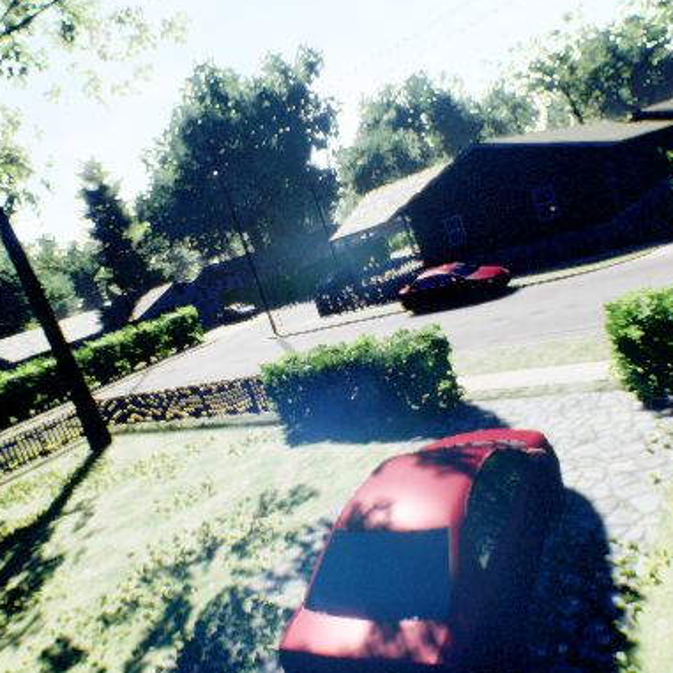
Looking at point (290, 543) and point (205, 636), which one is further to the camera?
point (290, 543)

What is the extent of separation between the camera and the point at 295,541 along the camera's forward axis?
9032 mm

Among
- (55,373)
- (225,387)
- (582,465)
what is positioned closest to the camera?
(582,465)

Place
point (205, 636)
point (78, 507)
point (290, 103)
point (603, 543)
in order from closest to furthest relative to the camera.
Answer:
1. point (603, 543)
2. point (205, 636)
3. point (78, 507)
4. point (290, 103)

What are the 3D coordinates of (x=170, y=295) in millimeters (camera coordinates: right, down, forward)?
(-17008, -4230, 57388)

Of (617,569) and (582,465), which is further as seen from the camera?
(582,465)

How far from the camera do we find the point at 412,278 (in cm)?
3081

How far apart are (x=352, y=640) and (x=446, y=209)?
2890 centimetres

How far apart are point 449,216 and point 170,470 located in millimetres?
22105

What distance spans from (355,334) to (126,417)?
10.5 meters

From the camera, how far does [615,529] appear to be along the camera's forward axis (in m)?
6.80

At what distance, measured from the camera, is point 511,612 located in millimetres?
5027

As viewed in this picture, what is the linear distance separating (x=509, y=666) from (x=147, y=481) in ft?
38.3

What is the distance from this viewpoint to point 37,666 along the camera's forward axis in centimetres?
796

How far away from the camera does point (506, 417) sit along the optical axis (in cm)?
1108

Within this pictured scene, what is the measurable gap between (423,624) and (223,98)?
82290 mm

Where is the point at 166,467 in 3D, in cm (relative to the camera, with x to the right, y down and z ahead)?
(-463, 354, 1537)

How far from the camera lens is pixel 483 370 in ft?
46.5

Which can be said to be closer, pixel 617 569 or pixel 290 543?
pixel 617 569

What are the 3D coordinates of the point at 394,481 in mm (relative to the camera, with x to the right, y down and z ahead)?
(622, 1553, 6128)

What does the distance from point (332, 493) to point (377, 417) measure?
359 centimetres

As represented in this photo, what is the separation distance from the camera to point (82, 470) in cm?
1790

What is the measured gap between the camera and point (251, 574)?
8464 millimetres
